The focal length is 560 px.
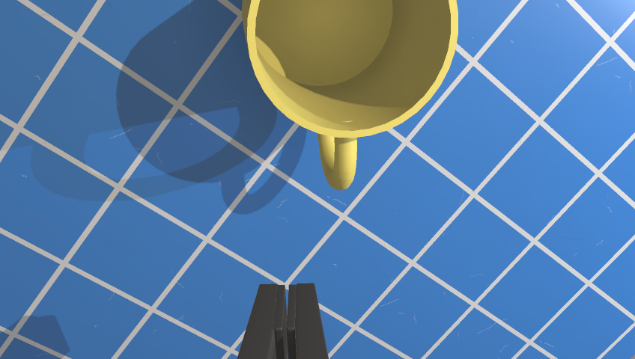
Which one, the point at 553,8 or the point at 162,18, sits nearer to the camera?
the point at 162,18

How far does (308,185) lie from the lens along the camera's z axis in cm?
32.6

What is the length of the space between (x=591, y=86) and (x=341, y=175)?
18.0cm

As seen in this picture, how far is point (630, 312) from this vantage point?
399 mm

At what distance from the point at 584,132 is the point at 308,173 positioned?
0.170 meters

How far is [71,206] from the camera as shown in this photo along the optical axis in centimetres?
31.0

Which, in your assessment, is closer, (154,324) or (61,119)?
(61,119)

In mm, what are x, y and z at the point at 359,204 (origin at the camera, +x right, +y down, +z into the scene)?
(25, 15, 336)

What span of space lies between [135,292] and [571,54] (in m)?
0.291

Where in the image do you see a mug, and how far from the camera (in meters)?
[349,66], 0.299 meters

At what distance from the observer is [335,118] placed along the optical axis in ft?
0.789

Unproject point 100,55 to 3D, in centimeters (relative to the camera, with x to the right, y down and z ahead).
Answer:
(-11.0, -6.3, 28.3)

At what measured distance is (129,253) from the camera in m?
0.325

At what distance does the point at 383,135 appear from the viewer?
1.055ft

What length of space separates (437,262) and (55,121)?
0.785 feet

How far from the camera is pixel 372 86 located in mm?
273

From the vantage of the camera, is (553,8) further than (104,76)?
Yes

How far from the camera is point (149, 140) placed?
0.993 ft
